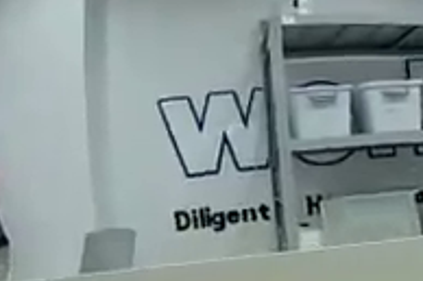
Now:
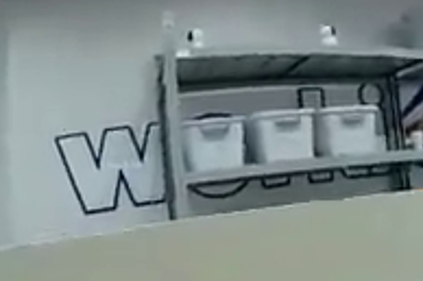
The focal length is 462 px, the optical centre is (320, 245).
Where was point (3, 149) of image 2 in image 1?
[103, 111]
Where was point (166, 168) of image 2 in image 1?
[271, 134]
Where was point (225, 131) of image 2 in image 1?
[332, 100]
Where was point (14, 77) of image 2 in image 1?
[114, 41]
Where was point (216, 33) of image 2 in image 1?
[323, 0]
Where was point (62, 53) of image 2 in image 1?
[163, 18]
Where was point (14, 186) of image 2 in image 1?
[114, 147]
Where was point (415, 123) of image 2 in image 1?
out of view
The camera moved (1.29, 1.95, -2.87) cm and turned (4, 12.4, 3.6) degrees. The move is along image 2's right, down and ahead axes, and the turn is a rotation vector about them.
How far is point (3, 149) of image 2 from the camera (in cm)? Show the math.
Match in image 1: (103, 111)
Lens distortion: too large to triangulate
Depth ≈ 204.7 cm
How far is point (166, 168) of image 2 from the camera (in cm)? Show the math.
Match in image 1: (271, 134)
Lens distortion: too large to triangulate
Depth ≈ 242.3 cm
